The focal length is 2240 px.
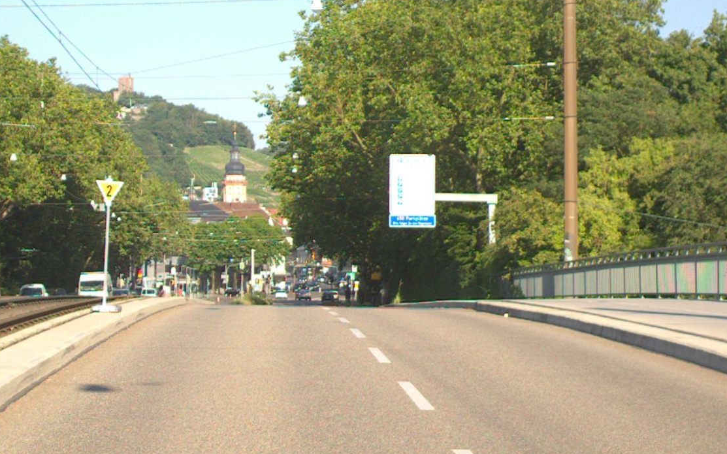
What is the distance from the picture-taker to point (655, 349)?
2616 cm

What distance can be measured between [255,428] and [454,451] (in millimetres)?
1742

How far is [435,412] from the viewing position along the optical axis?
16.7 m

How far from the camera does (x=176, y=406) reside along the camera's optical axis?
56.1 feet

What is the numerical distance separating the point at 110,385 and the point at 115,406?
2.07 m

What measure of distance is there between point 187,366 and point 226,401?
3810 mm

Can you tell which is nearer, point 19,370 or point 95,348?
point 19,370

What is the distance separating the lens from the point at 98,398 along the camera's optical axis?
17.6 meters

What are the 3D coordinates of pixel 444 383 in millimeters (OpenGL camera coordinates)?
(713, -1373, -19771)

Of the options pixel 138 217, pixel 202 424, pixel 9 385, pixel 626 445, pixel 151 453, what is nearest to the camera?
pixel 151 453

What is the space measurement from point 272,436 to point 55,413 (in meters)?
2.06

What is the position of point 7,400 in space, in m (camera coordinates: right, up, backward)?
(-2.58, -1.25, -16.17)

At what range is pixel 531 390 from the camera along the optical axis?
19.2 m

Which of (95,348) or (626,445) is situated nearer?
(626,445)

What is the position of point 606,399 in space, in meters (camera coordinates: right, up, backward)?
(1.98, -1.40, -18.31)

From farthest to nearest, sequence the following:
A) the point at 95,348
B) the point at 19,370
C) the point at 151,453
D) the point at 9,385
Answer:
the point at 95,348 > the point at 19,370 > the point at 9,385 > the point at 151,453

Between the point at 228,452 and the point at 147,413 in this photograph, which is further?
the point at 147,413

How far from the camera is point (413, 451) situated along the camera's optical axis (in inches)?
553

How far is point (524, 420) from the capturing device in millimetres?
16337

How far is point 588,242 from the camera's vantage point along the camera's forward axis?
70.9 meters

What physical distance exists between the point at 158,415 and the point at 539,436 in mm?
2872

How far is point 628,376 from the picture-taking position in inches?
828

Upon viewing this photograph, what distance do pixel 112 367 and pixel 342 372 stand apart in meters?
2.17
